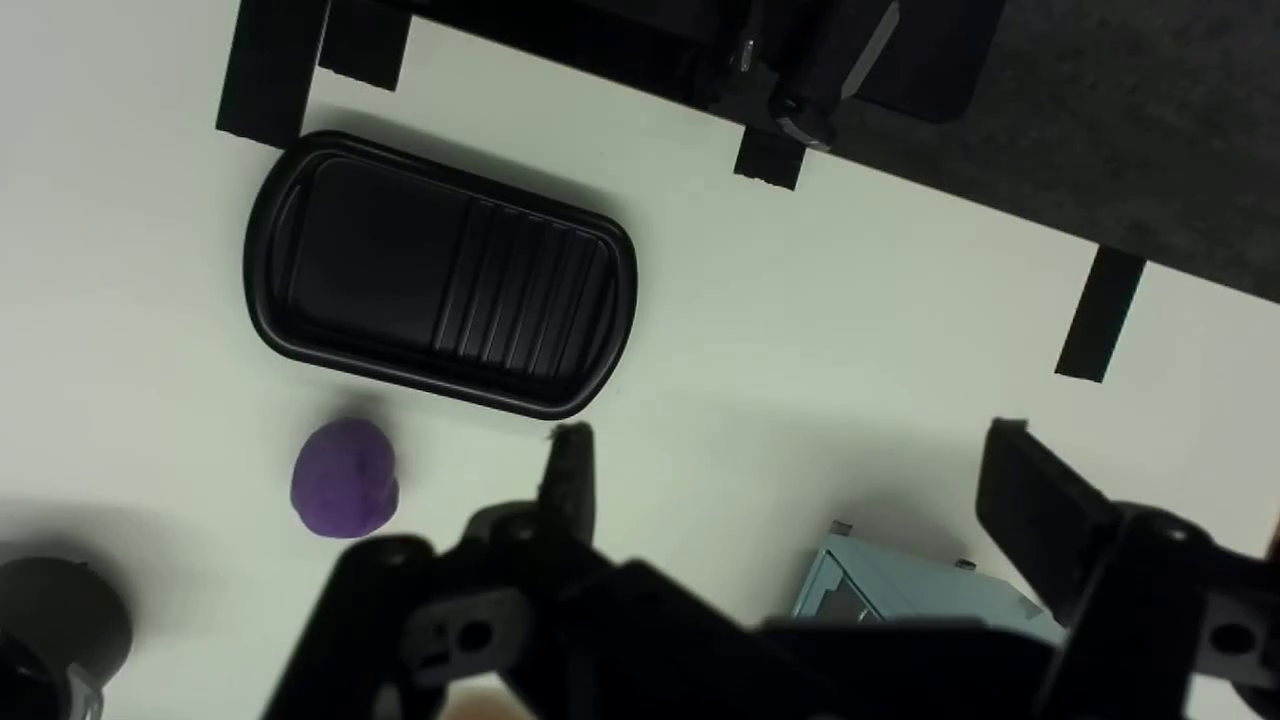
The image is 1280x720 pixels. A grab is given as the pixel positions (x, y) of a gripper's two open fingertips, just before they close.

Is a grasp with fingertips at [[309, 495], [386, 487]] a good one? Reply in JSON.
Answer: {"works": false, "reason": "too_narrow"}

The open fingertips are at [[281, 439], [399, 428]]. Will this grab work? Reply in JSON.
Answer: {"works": false, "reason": "slips"}

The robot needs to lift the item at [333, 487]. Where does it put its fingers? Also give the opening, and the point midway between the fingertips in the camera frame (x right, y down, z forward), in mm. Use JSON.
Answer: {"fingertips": [[279, 497], [411, 468]], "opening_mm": 89, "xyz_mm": [-204, 82, 503]}

